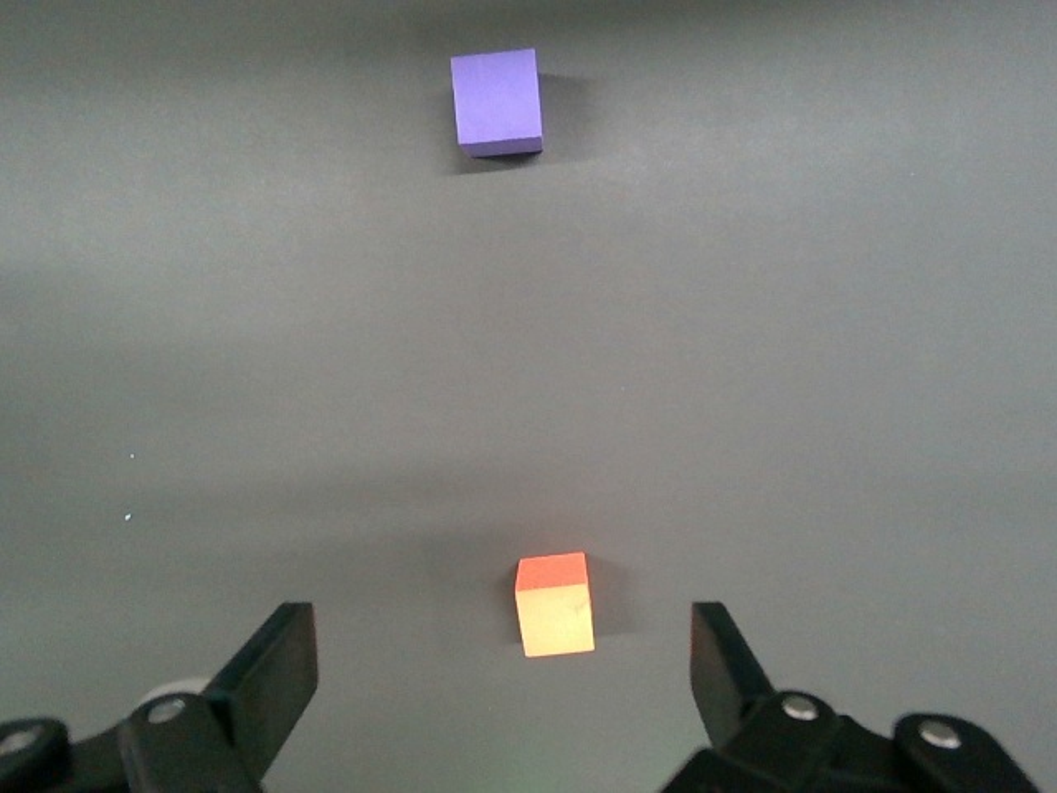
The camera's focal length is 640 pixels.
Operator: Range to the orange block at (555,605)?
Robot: 0.534 m
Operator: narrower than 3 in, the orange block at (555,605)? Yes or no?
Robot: Yes
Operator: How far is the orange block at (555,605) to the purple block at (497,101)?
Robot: 0.396 m
